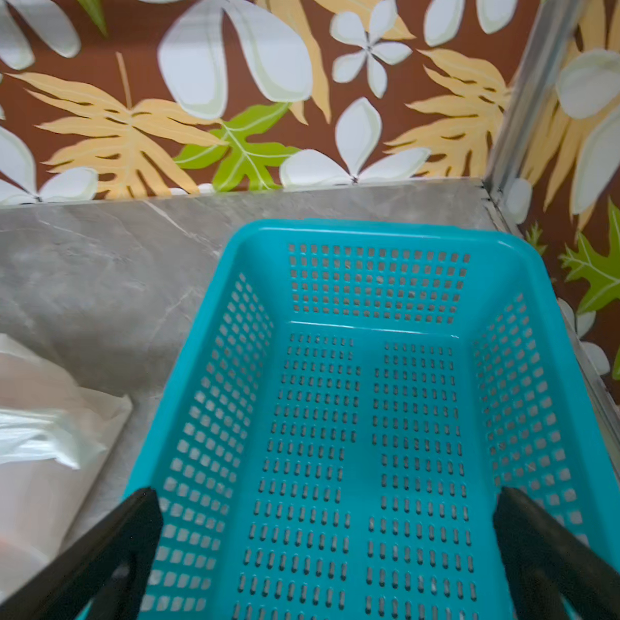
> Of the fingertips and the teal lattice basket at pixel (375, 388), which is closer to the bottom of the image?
the fingertips
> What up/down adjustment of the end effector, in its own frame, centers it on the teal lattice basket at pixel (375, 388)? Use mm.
124 mm down
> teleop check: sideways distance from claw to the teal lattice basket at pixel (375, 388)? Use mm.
45 mm right
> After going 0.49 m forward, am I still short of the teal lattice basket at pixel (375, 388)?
no
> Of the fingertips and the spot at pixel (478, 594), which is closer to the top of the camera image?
the fingertips
